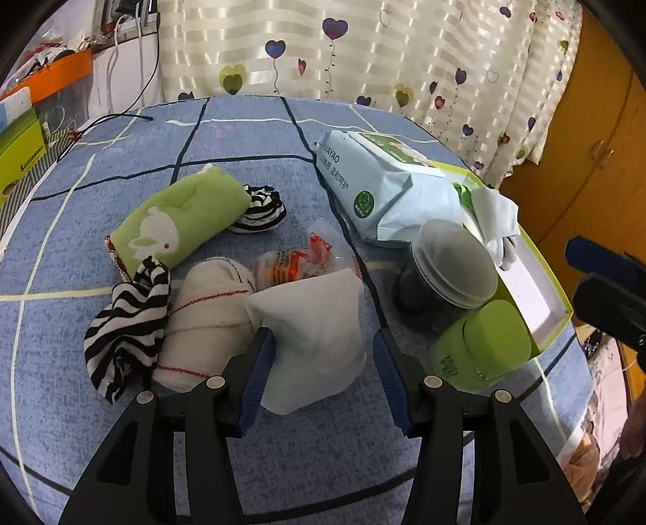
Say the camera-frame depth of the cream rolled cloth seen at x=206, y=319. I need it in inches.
About 4.1 in

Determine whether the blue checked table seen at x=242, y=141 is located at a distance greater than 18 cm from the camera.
Yes

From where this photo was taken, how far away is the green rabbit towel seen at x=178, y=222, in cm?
About 14.8 cm

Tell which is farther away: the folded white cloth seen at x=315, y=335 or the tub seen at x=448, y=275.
The tub

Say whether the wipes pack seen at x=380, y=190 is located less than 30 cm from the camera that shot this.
Yes

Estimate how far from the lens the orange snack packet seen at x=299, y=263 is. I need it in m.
About 0.151 m

